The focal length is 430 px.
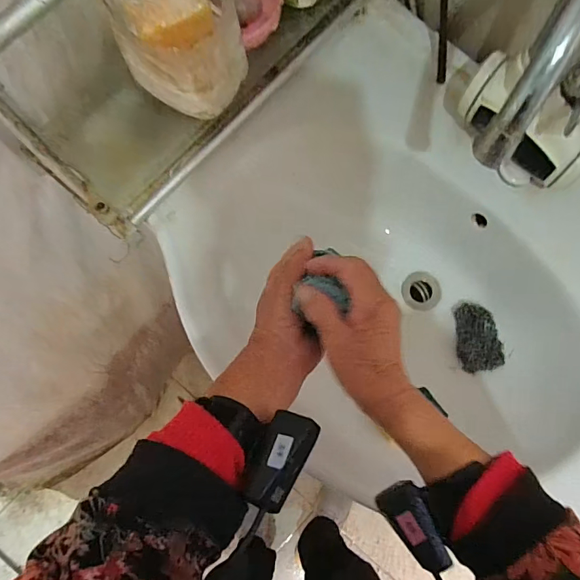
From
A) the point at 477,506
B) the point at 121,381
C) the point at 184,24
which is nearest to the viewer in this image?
the point at 477,506

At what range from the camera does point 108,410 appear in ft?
3.641

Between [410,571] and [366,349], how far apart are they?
1068 millimetres

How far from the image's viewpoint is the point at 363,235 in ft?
2.094

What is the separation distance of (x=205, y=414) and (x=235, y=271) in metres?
0.264

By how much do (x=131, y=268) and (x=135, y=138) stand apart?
324 millimetres

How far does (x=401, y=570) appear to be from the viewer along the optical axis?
103.7 cm

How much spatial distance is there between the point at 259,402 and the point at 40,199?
0.433 m

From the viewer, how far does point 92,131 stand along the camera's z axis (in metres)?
0.554

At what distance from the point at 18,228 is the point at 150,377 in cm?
64.0

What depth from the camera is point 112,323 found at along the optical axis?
34.95 inches

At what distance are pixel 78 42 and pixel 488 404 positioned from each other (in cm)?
61.9

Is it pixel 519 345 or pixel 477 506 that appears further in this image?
pixel 519 345

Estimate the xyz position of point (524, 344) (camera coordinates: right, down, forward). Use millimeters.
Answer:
(328, 77, 555)

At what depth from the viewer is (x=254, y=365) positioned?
0.343 metres

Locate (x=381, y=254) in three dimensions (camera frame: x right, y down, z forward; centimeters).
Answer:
(14.0, -4.5, 64.8)

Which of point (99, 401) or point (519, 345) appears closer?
point (519, 345)

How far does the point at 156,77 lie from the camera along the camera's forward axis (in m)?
0.487

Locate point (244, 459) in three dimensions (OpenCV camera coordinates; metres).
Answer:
(-0.031, 0.122, 0.292)

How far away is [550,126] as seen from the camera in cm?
44.9

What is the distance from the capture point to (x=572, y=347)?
0.500 meters

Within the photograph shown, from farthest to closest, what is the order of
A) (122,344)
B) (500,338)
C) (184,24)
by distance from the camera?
(122,344), (500,338), (184,24)

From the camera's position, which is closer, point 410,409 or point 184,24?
point 410,409
